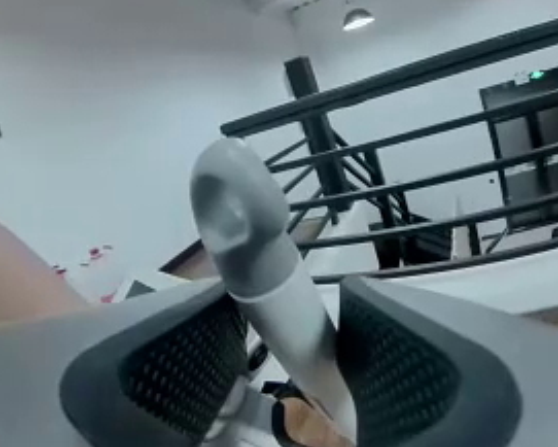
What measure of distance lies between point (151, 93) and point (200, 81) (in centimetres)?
76.0

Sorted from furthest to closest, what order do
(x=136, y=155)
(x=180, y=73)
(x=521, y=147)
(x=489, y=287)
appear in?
(x=521, y=147), (x=180, y=73), (x=136, y=155), (x=489, y=287)

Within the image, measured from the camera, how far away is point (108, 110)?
84.50 inches

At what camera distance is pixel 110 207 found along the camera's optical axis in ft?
7.200

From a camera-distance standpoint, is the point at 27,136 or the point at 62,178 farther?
the point at 62,178

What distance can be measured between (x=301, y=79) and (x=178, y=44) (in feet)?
5.156

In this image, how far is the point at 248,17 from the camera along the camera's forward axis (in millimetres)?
4022

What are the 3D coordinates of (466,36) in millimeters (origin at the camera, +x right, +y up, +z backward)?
(3309, 3045, -4218)

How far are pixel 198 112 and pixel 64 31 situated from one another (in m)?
1.526

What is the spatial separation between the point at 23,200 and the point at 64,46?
1.126 m

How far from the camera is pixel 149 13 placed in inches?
94.56

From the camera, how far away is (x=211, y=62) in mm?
3244

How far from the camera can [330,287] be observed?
155.1 centimetres

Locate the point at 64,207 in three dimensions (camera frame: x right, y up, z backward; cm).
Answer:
(-140.1, 3.4, -188.6)

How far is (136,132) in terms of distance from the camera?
94.20 inches

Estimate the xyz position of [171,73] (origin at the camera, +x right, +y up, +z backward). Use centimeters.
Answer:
(-107.0, 140.5, -271.5)

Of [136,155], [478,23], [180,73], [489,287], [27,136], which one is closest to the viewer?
[489,287]

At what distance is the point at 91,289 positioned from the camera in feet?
5.991

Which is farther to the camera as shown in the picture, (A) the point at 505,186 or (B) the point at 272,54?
(A) the point at 505,186

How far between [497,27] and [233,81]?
181.67 inches

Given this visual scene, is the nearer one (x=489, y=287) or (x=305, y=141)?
(x=489, y=287)

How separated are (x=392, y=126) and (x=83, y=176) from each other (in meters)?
5.235

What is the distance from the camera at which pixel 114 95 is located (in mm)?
2187
